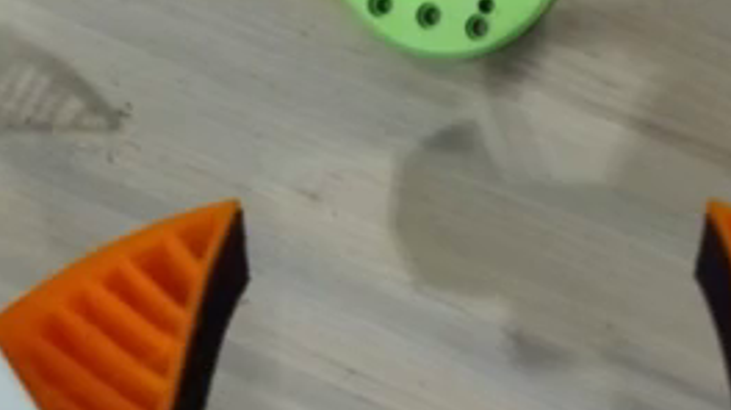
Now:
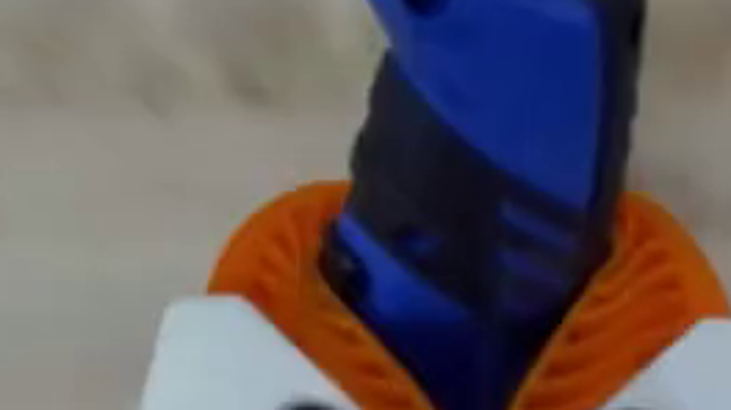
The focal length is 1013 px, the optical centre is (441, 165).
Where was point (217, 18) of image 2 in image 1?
out of view
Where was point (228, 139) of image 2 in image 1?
out of view
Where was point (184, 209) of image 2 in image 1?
out of view
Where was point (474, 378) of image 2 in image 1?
out of view
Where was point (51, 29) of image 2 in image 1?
out of view
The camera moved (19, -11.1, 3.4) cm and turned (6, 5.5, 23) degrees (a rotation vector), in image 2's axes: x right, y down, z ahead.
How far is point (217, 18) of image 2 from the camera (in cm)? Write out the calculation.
Same point in image 1: out of view, so can't triangulate
Depth ~ 35.6 cm
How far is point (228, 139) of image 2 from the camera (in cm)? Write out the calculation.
Same point in image 1: out of view, so can't triangulate
Depth ~ 36.1 cm
